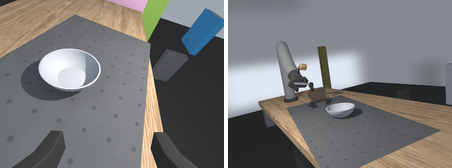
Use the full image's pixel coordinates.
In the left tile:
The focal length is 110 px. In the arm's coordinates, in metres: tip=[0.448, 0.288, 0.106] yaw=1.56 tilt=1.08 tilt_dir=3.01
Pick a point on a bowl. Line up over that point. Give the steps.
Bowl: at (69, 69)
Spot straight below the gripper: (92, 157)
Error right in the image ≈ -0.077 m
Error up in the image ≈ 0.170 m
Image right, in the arm's axes = (cos(yaw), sin(yaw)) = (cos(1.56), sin(1.56)) = (0.011, 1.000)
Image up, in the arm's axes = (-sin(yaw), cos(yaw)) = (-1.000, 0.011)
Move = error right × image right + error up × image up = -0.077 × (0.011, 1.000) + 0.170 × (-1.000, 0.011) = (-0.171, -0.075) m
Target = tip + move = (0.448, 0.288) + (-0.171, -0.075) = (0.277, 0.213) m
Length of the move = √((-0.171)² + (-0.075)²) = 0.187 m
Lined up before the move (within 0.02 m)? 0.187 ≥ 0.02, so no
